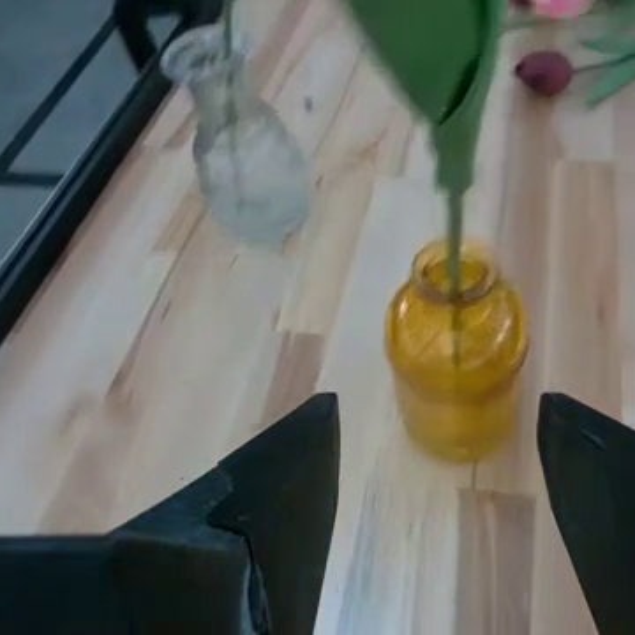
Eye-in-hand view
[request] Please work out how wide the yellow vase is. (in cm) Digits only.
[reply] 5.9
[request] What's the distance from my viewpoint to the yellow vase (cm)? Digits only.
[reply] 23.4
